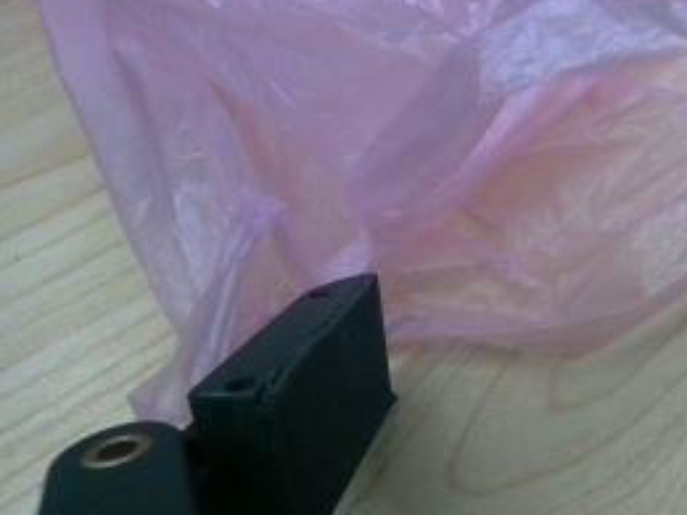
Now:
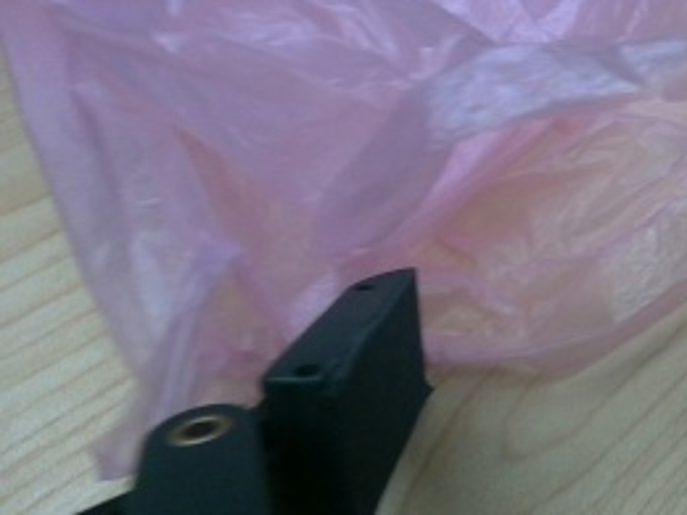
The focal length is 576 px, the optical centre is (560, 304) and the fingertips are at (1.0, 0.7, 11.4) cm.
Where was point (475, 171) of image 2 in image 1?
[507, 139]
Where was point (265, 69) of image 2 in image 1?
[310, 24]
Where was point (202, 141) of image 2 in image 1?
[241, 99]
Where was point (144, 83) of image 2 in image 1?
[185, 39]
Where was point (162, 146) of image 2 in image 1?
[203, 102]
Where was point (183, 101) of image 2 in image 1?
[223, 62]
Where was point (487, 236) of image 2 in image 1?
[514, 207]
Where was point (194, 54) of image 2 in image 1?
[238, 9]
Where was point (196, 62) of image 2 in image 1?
[240, 17]
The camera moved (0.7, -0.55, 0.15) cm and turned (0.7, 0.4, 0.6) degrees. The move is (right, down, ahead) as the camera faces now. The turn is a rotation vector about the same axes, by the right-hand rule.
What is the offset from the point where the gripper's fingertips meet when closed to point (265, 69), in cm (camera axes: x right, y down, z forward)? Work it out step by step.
Same point in image 1: (310, 24)
Lens distortion: small
Without the rotation = (310, 24) rotated by (-0.7, -0.4, -0.6) degrees = (304, 34)
Parallax in x = 304 - 265 = 39 px
Pixels from centre = 304 - 560 = -256 px
Depth = (focal length * move right - pixels from centre * move ahead) / parallax = (576 * 0.7 - (-256) * 0.15) / 39 = (403.2 - (-38.4)) / 39 = 441.6 / 39 = 11.3 cm
Right of the camera = (x - centre x) * depth / focal length = (265 - 560) * 11.3 / 576 = -5.8 cm
Down from the camera = (y - centre y) * depth / focal length = (69 - 304) * 11.3 / 576 = -4.6 cm
Offset = (right, down, depth) - fingertips = (-5.8, -4.6, 11.3) - (1.0, 0.7, 11.4) = (-6.8, -5.3, -0.1) cm
Would closing now pinch that exact spot? no
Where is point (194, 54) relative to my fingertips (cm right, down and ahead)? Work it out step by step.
Same point in image 1: (238, 9)
Lens distortion: small
Without the rotation = (238, 9) rotated by (-0.7, -0.4, -0.6) degrees = (232, 20)
Parallax in x = 232 - 194 = 38 px
Pixels from centre = 232 - 560 = -328 px
Depth = (focal length * move right - pixels from centre * move ahead) / parallax = (576 * 0.7 - (-328) * 0.15) / 38 = (403.2 - (-49.2)) / 38 = 452.4 / 38 = 11.9 cm
Right of the camera = (x - centre x) * depth / focal length = (194 - 560) * 11.9 / 576 = -7.6 cm
Down from the camera = (y - centre y) * depth / focal length = (54 - 304) * 11.9 / 576 = -5.2 cm
Offset = (right, down, depth) - fingertips = (-7.6, -5.2, 11.9) - (1.0, 0.7, 11.4) = (-8.6, -5.9, 0.5) cm
Would closing now pinch that exact spot? no
